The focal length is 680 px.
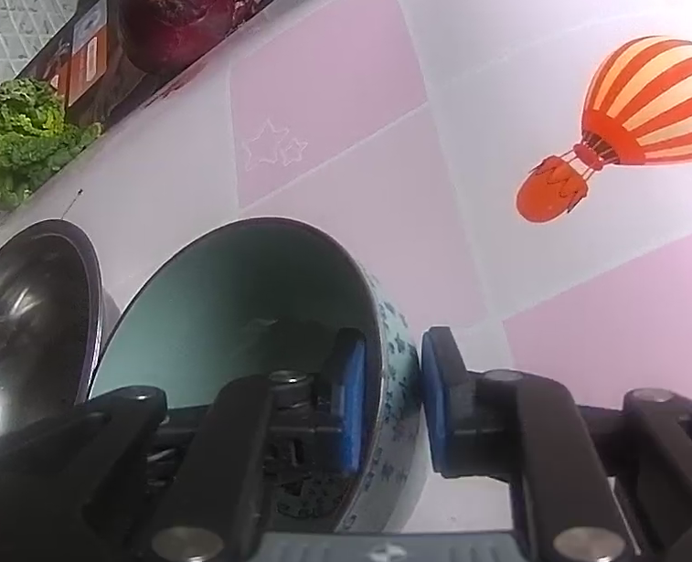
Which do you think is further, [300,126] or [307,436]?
[300,126]

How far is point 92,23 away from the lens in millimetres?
693

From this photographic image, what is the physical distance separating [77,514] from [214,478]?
0.053ft

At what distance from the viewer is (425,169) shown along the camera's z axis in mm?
243

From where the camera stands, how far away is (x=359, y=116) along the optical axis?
0.913 feet

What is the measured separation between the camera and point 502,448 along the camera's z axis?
0.098 meters

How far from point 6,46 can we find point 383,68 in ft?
3.260

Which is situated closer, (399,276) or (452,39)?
(399,276)

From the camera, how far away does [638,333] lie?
6.83 inches

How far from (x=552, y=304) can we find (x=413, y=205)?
6.8 centimetres

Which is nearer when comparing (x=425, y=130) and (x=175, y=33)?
(x=425, y=130)

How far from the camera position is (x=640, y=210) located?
0.187m

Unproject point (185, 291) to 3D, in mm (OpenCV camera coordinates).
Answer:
(-47, 3, 195)

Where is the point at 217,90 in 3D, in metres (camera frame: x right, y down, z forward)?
(-0.069, -0.099, 0.346)

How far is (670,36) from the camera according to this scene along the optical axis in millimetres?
216

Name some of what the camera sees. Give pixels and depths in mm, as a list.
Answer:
- steel bowl [13, 323]: 327 mm
- teal bowl [232, 304]: 194 mm

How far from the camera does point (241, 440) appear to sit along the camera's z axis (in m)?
0.082

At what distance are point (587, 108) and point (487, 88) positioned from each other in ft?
0.140
